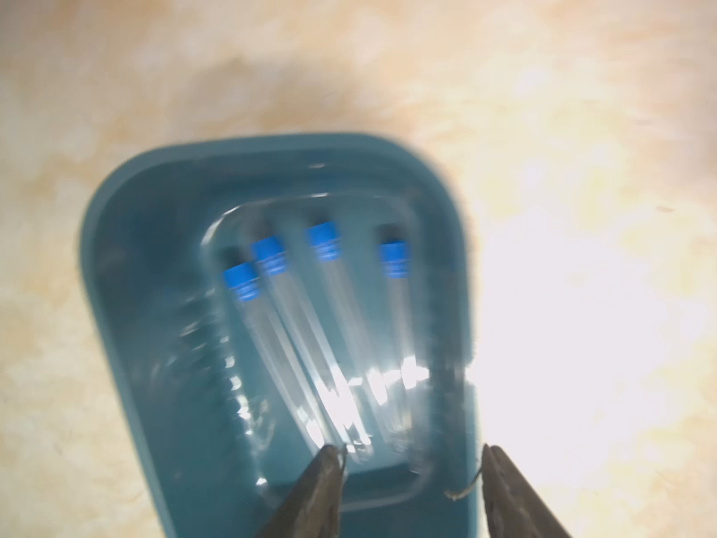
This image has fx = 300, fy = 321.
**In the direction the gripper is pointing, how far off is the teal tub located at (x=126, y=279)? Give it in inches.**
2.3

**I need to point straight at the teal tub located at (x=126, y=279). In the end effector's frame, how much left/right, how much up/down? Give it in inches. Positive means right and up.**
[-4.9, 1.2]

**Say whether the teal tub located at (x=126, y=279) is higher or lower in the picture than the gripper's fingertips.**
higher

